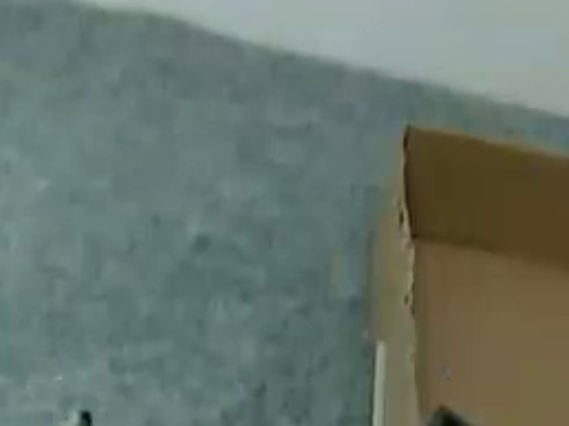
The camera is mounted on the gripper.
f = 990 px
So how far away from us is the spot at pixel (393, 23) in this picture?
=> Roughly 57.4 centimetres.
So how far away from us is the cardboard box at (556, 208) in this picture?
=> Roughly 44.3 centimetres.
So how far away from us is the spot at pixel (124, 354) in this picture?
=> Roughly 37.6 centimetres.
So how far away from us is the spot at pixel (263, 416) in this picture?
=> Roughly 36.2 centimetres.
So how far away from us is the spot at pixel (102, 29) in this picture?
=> Roughly 53.5 centimetres.
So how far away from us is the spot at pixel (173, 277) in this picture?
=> Roughly 41.3 centimetres.
